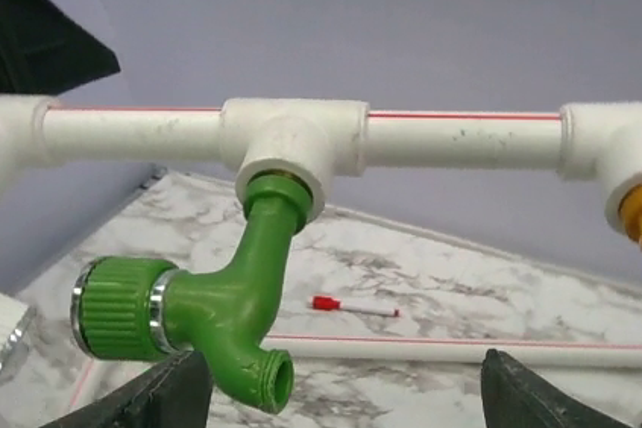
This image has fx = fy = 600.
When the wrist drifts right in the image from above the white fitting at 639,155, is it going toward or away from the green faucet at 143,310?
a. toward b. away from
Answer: b
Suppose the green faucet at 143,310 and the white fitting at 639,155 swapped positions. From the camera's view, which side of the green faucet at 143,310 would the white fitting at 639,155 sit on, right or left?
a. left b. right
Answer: a
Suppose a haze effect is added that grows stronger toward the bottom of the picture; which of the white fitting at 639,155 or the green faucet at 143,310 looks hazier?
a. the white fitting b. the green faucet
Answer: b
